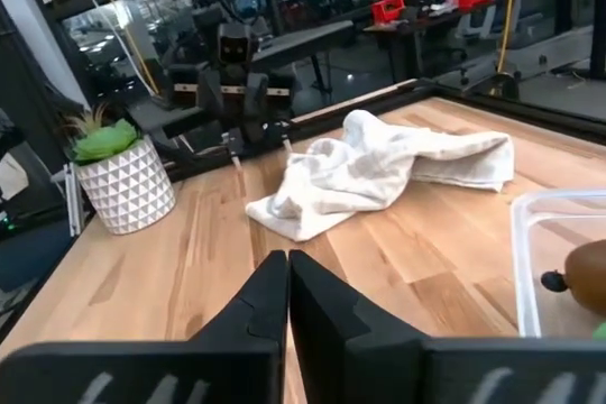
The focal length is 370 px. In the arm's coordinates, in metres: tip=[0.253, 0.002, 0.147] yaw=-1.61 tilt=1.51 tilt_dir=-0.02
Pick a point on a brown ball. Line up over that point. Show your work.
Brown ball: at (590, 272)
Where the gripper would land: below the picture
Error right in the picture ≈ 0.163 m
Error up in the picture ≈ 0.090 m
Picture right, in the arm's axes = (cos(yaw), sin(yaw)) = (cos(-1.61), sin(-1.61)) = (-0.039, -0.999)
Picture up, in the arm's axes = (-sin(yaw), cos(yaw)) = (0.999, -0.039)
Move = error right × picture right + error up × picture up = 0.163 × (-0.039, -0.999) + 0.090 × (0.999, -0.039) = (0.084, -0.166) m
Target = tip + move = (0.253, 0.002) + (0.084, -0.166) = (0.337, -0.164) m
Length of the move = √(0.084² + (-0.166)²) = 0.186 m
Lined up to begin with (within 0.02 m)? 0.186 ≥ 0.02, so no
